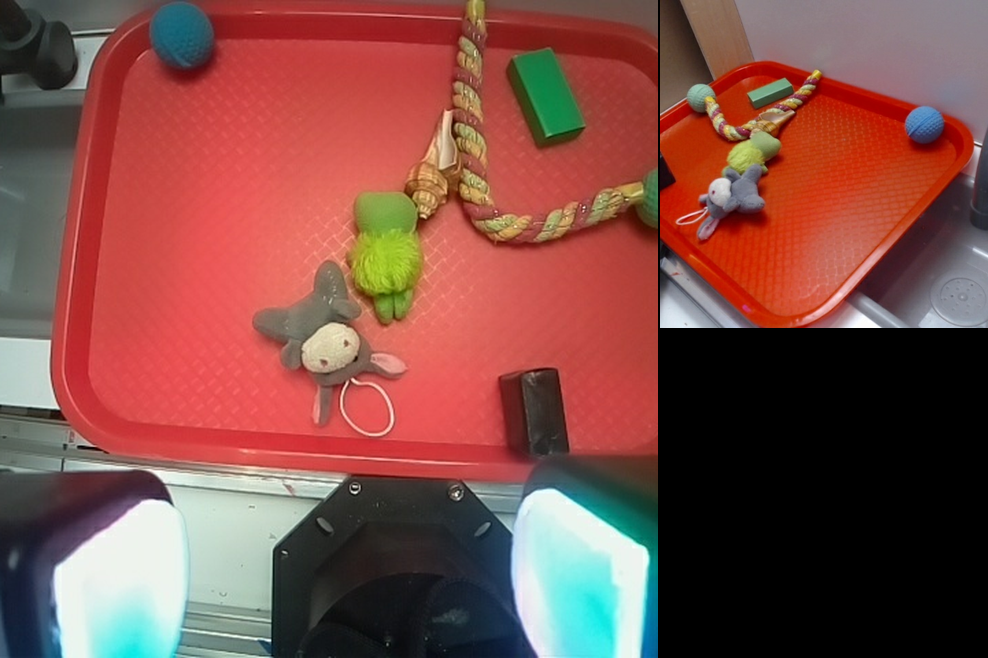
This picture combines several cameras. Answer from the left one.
the green rectangular block at (546, 93) real width - 36mm
the black box at (535, 408) or the blue ball at (181, 33) nearer camera - the black box
the green fuzzy toy at (388, 259) distance to camera - 261mm
